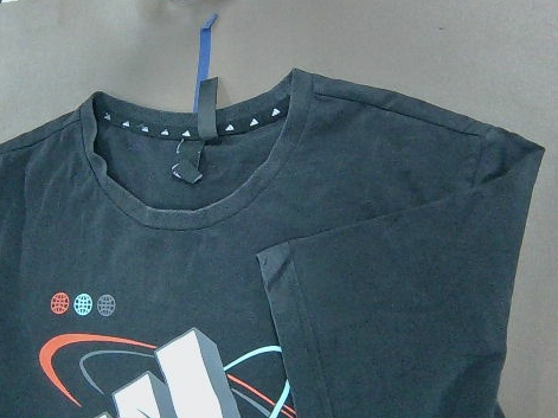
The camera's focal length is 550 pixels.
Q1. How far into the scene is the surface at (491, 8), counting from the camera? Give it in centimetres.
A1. 39.4 centimeters

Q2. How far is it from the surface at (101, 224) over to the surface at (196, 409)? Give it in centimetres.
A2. 17.0 centimeters

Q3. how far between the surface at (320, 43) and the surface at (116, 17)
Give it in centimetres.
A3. 19.6 centimeters

